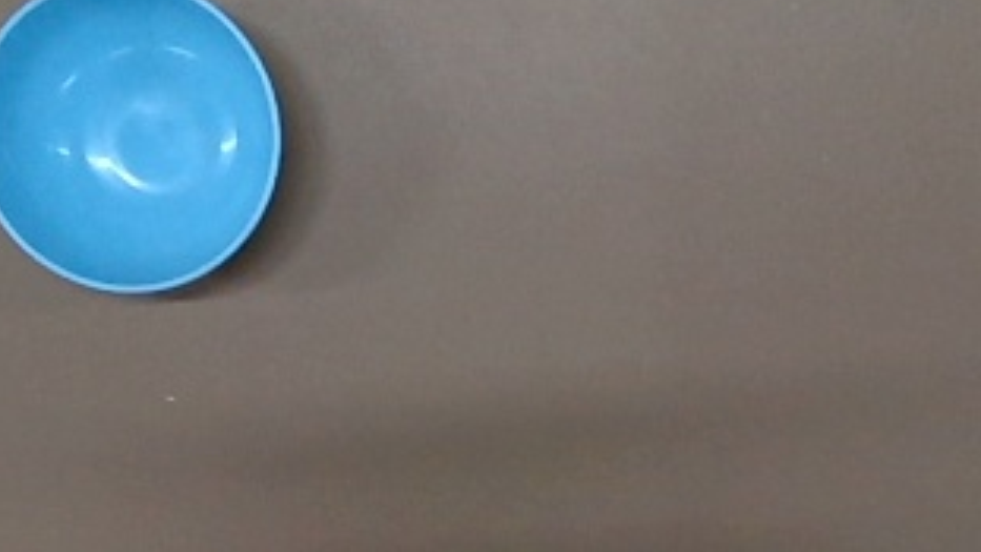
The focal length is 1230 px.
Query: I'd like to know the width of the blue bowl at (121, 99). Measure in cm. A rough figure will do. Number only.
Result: 14
